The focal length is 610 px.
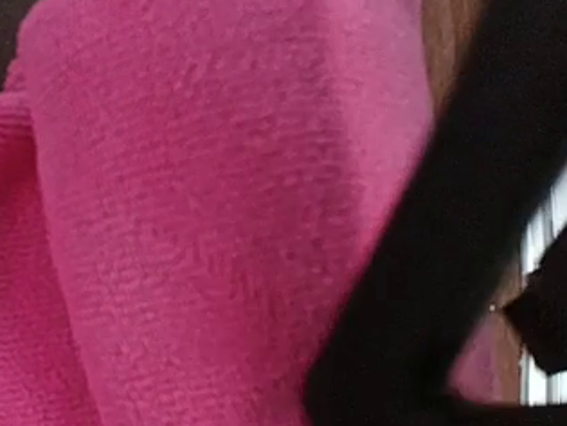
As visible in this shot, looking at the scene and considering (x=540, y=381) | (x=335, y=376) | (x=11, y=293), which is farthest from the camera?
(x=540, y=381)

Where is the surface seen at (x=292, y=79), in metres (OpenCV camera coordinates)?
(0.001, -0.014, 0.062)

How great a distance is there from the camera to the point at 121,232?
65mm

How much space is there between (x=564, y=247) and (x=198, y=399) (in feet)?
0.245

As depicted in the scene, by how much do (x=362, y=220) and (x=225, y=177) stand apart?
1.5 cm

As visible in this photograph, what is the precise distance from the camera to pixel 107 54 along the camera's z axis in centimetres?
6.5

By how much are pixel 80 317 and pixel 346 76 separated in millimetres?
41

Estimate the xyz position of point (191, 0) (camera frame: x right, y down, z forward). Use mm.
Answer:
(-10, -23, 63)

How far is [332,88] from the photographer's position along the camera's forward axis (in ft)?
0.203

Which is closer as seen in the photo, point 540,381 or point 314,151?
point 314,151

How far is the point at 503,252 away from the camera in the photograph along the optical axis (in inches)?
1.80

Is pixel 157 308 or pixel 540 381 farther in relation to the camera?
pixel 540 381

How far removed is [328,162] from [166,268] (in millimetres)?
21

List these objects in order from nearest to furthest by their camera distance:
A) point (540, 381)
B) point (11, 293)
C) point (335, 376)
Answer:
point (335, 376) < point (11, 293) < point (540, 381)

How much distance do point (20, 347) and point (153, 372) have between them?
33mm

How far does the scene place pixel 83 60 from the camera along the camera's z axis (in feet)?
0.217

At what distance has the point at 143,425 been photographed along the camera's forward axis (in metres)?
0.065

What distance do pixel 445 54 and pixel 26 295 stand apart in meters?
0.143

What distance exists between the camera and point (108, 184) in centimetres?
6.6

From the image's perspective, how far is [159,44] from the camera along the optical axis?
63mm

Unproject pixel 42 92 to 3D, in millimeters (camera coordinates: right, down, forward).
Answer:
(-30, -15, 70)

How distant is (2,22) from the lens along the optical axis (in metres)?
0.103

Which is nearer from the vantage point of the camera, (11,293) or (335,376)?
(335,376)
